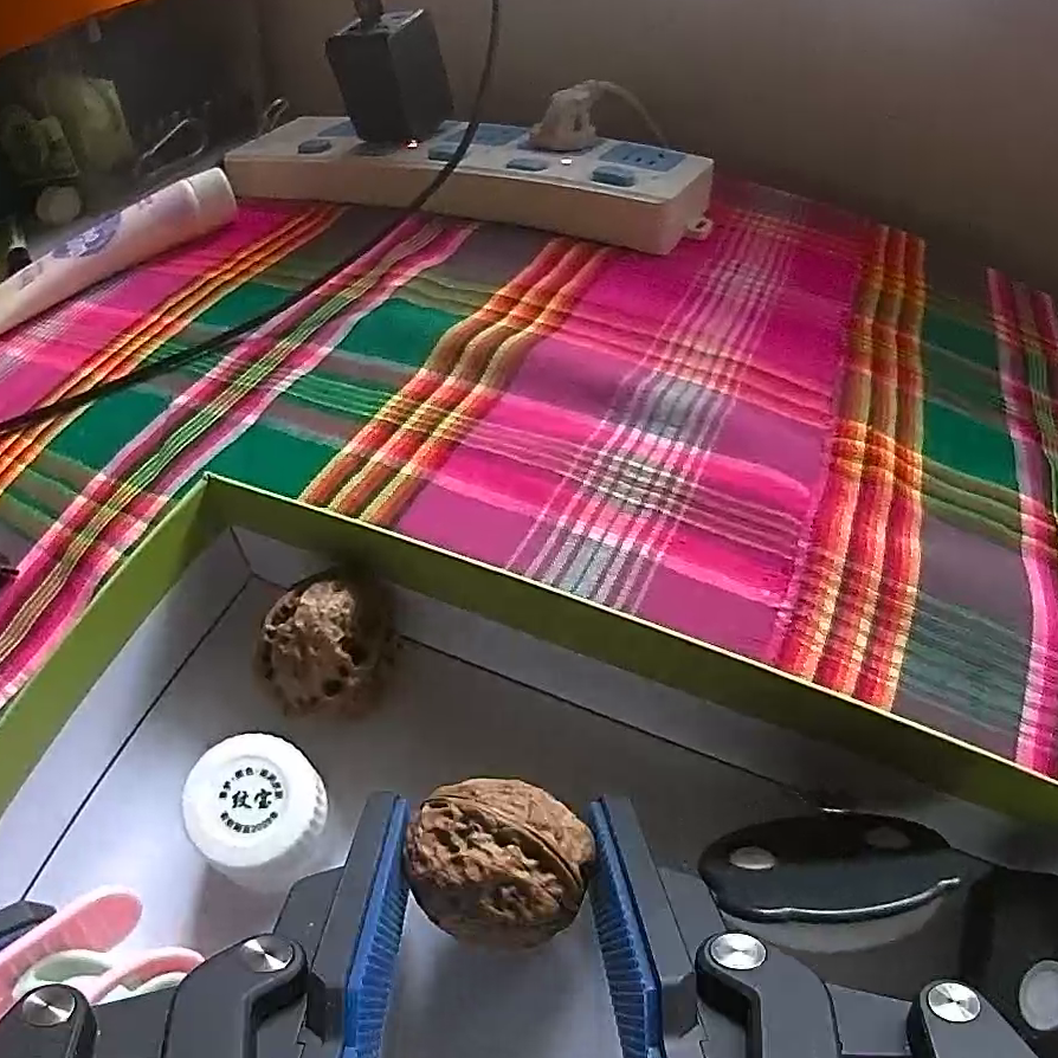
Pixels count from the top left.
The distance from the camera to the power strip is 27.3 centimetres.
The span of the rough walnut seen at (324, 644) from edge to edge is 2.7 centimetres.
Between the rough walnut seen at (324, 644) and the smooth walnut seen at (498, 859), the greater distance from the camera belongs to the rough walnut.
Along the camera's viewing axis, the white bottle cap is 12.2 centimetres out.
